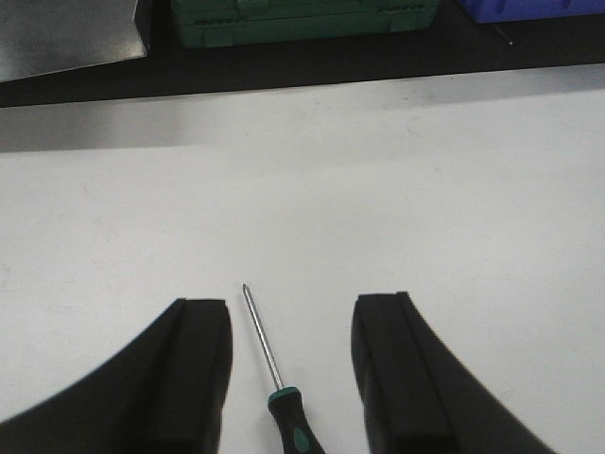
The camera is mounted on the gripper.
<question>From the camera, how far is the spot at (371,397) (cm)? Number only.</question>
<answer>8.6</answer>
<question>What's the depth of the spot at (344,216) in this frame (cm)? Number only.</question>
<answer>47.7</answer>
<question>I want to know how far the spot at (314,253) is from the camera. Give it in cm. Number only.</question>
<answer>44.4</answer>
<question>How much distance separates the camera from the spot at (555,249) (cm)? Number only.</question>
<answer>45.5</answer>
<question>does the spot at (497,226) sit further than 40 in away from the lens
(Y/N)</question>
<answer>N.</answer>
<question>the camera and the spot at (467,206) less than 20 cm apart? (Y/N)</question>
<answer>N.</answer>
